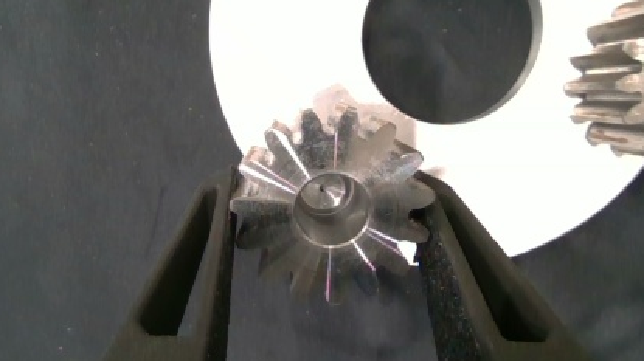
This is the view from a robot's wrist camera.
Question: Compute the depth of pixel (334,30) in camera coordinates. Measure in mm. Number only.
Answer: 147

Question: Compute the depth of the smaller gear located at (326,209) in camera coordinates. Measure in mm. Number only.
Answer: 105

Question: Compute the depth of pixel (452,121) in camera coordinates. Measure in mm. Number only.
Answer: 161

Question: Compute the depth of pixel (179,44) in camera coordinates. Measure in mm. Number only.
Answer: 155

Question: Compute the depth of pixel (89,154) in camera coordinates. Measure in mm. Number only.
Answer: 160

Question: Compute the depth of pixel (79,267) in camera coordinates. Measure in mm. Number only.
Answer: 165

